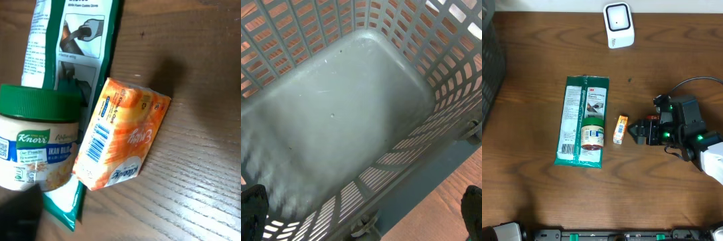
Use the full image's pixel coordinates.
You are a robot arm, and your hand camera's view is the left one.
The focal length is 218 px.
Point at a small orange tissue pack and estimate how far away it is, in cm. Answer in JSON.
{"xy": [120, 134], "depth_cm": 13.8}
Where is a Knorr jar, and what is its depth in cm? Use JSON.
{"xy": [33, 136], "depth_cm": 16.6}
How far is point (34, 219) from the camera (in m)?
0.09
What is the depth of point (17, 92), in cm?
16.3
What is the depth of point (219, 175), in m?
0.15
